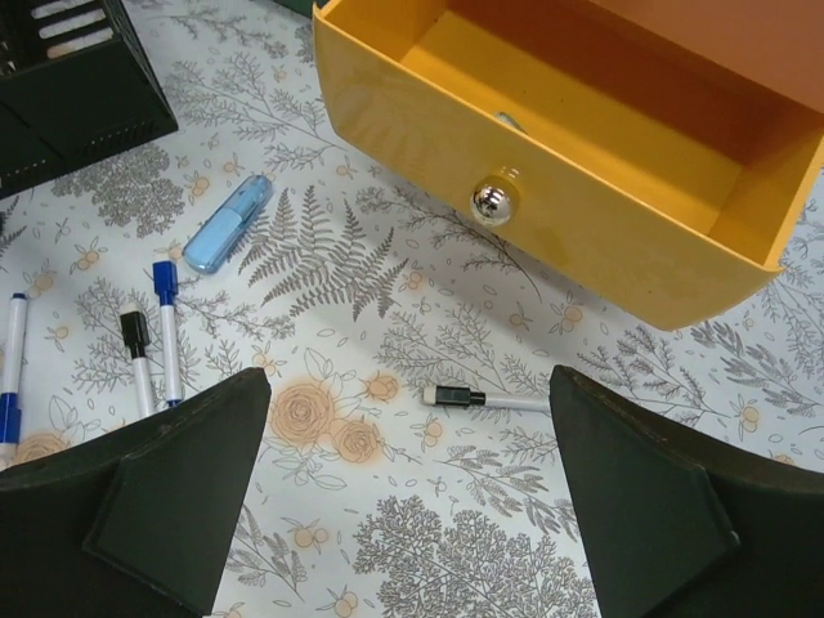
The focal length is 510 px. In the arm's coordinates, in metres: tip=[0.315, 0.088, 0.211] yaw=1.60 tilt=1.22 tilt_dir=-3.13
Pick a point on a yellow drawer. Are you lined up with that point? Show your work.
Yellow drawer: pixel (567, 225)
Where the gripper would land if lowered straight down: (401, 444)
Error right in the picture ≈ 0.075 m
Error up in the picture ≈ 0.085 m
Picture right, in the arm's axes = (cos(yaw), sin(yaw)) = (cos(1.60), sin(1.60)) = (-0.029, 1.000)
Picture up, in the arm's axes = (-sin(yaw), cos(yaw)) = (-1.000, -0.029)
Move = error right × picture right + error up × picture up = 0.075 × (-0.029, 1.000) + 0.085 × (-1.000, -0.029) = (-0.087, 0.073) m
New position = tip + move = (0.315, 0.088) + (-0.087, 0.073) = (0.228, 0.161) m
Length of the move = √((-0.087)² + 0.073²) = 0.114 m
Lined up (within 0.02 m)? 0.114 ≥ 0.02, so no
